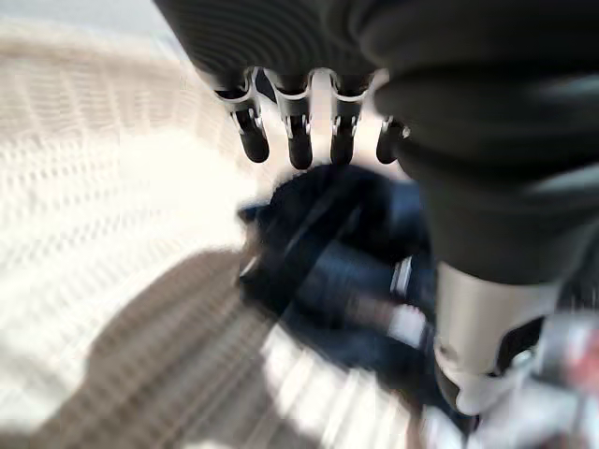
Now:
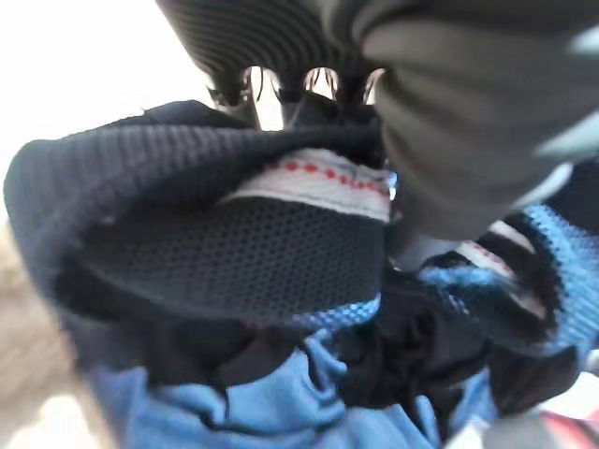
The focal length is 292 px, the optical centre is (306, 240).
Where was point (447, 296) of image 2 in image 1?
moved
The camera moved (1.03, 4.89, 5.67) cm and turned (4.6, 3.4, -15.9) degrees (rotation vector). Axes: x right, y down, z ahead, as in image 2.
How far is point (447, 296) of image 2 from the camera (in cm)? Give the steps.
Match in image 1: it moved, so can't triangulate
Estimated depth ≈ 7.4 cm
